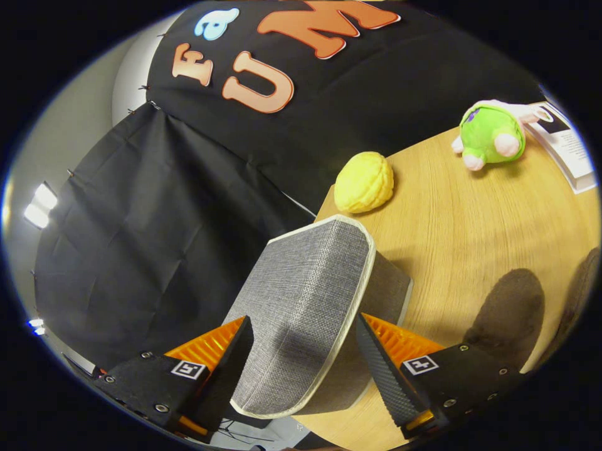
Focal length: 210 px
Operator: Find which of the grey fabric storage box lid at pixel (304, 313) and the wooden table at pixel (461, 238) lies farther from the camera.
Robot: The wooden table.
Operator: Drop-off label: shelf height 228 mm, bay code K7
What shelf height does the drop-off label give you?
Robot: 228 mm
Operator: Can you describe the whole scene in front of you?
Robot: A grey fabric box with pale trim sits at the edge of a light wooden table, between my two gripper jaws. A round yellow object and a green and pink plush toy are also on the table. Black cloth hangs behind, with large colourful letters on it.
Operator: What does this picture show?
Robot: It shows a gripper's view of a wooden table with a grey fabric box and soft-looking colourful objects, in front of a black cloth backdrop.
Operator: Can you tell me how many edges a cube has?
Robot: 12 edges
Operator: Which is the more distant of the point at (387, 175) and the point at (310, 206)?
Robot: The point at (310, 206).
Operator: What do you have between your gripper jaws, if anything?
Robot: A grey fabric box
